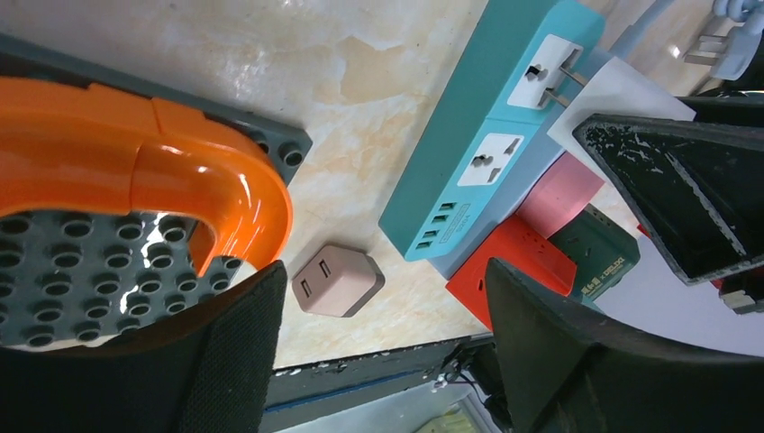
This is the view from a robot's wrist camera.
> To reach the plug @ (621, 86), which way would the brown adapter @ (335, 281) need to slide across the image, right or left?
Right.
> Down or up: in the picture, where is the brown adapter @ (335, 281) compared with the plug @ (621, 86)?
Down.
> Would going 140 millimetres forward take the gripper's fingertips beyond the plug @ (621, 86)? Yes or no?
Yes.
